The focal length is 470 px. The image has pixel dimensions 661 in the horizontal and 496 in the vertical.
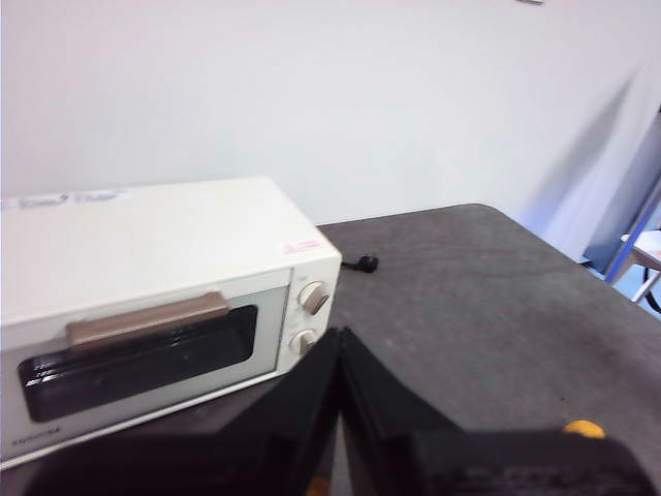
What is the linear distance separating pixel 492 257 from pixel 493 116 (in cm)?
33.4

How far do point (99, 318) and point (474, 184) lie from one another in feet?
3.241

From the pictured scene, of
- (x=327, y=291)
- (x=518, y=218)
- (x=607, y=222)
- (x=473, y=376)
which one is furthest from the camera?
(x=607, y=222)

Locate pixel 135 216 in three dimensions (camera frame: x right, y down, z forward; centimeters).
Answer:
(-22.6, -3.6, 52.4)

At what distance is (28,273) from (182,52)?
0.394 m

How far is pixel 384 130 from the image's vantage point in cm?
94.4

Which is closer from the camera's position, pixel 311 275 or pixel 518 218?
pixel 311 275

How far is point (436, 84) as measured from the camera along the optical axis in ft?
3.087

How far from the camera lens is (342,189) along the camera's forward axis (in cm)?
98.0

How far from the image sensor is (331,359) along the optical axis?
108 millimetres

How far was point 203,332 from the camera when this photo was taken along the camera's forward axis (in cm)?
50.0

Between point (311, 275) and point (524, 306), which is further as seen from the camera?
point (524, 306)

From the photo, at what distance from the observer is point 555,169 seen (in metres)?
1.344

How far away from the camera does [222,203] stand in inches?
22.86

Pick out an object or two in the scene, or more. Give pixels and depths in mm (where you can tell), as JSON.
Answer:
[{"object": "corn", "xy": [583, 428]}, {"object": "oven", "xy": [156, 309], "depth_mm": 429}]

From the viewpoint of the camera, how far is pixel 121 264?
1.485ft

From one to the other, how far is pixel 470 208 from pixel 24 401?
3.335 ft

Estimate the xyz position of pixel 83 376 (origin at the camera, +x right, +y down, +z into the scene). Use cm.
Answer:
(-24.2, 12.1, 44.7)
